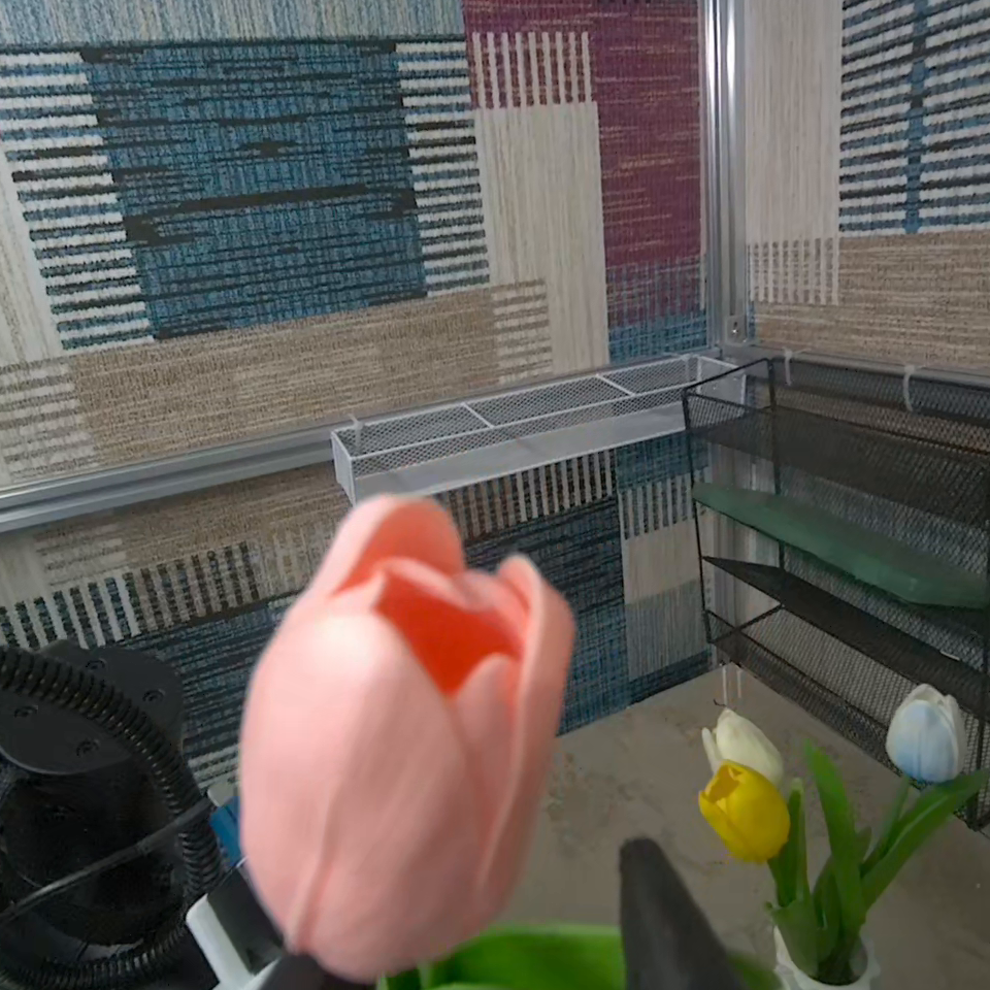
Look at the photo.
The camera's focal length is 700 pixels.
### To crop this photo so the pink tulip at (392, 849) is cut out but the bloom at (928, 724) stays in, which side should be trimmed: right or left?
Left.

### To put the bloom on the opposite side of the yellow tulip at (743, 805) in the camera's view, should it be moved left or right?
Left.

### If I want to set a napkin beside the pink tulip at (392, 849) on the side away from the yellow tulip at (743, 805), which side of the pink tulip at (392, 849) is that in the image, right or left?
Left.

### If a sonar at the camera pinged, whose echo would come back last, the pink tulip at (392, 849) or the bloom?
The bloom.

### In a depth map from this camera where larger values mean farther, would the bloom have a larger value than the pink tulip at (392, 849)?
Yes.

